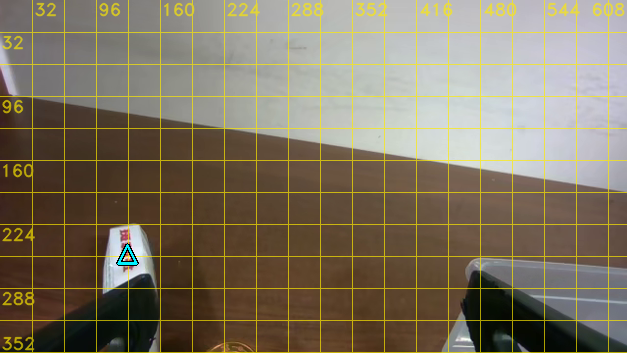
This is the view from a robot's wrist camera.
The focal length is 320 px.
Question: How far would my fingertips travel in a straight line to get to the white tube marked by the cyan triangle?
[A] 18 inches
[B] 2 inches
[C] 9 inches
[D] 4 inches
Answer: C

